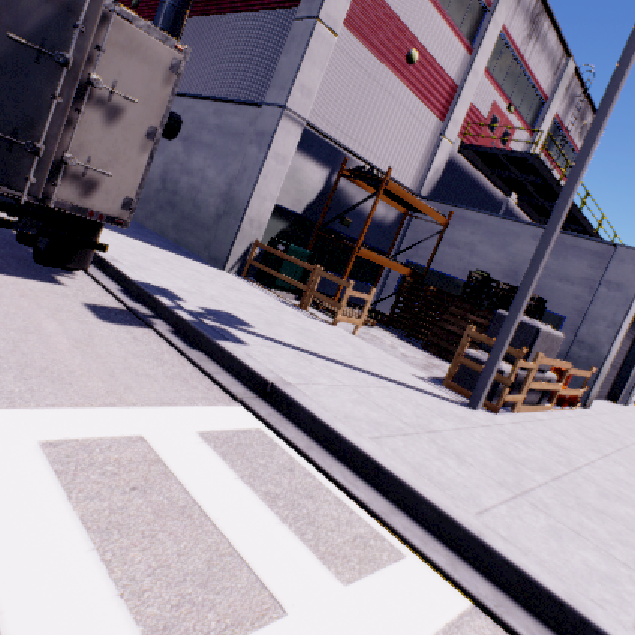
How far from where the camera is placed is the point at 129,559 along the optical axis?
2.76m

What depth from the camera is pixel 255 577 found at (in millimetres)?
3050

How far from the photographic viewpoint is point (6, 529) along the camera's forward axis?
2.58 metres

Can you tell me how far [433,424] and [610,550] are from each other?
2.34 m

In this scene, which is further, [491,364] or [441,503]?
[491,364]

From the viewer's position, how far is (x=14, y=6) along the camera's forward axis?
5.01 meters

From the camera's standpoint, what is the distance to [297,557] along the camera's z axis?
11.1 ft

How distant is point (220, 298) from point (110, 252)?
8.46 ft

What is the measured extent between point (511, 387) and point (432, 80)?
1237 centimetres

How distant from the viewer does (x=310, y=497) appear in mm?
4211

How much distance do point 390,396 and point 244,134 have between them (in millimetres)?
10036

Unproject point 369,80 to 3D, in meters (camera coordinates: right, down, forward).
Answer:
(1.64, -7.68, 15.01)

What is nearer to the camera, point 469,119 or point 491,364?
point 491,364

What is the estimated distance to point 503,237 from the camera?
1704 cm

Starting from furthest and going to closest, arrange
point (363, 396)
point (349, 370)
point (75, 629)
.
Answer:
point (349, 370)
point (363, 396)
point (75, 629)

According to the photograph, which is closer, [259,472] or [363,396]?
[259,472]

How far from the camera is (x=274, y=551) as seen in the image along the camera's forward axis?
3353mm

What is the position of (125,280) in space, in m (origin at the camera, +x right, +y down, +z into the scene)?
(-3.41, -0.66, 8.23)

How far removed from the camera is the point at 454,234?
59.7 ft

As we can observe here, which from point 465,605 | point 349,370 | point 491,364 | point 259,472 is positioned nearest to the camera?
point 465,605

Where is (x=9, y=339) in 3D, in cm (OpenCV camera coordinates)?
(-312, 21, 470)

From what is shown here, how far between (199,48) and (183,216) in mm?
6342

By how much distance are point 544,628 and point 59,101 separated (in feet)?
22.6
